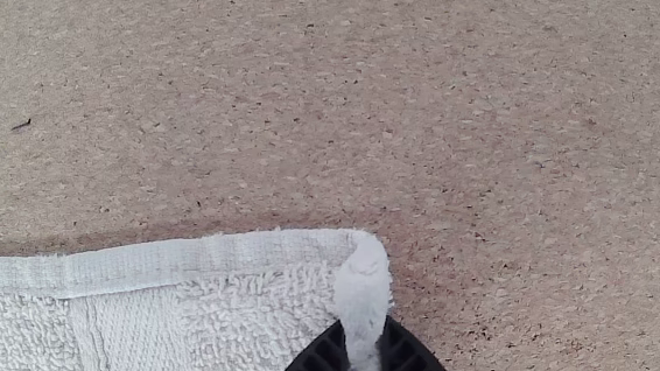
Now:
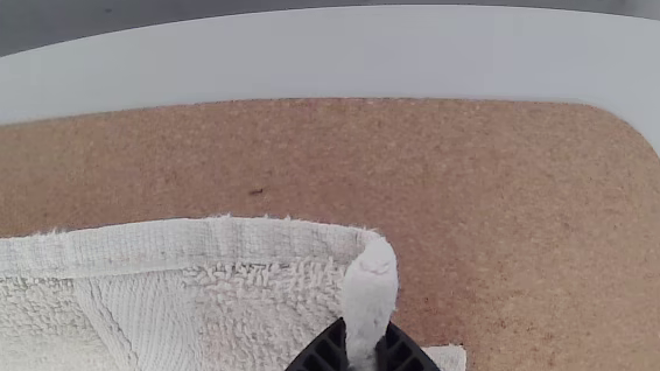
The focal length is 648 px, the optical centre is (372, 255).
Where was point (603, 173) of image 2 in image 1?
[644, 26]
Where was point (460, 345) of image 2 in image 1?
out of view
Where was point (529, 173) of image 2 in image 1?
[512, 27]
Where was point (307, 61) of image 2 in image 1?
out of view
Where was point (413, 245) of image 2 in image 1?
[295, 189]
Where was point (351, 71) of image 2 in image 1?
out of view
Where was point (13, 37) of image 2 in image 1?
out of view
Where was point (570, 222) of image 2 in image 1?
[598, 118]
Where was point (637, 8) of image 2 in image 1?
out of view
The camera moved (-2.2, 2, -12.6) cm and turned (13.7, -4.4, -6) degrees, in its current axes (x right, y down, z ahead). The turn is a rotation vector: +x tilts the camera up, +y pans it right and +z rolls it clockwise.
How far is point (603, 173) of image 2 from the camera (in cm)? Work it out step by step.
In image 1: (644, 26)
Lens distortion: too large to triangulate
Estimated depth: about 25.6 cm
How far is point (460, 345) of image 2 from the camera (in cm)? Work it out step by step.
In image 1: out of view, so can't triangulate
Estimated depth: about 24.3 cm
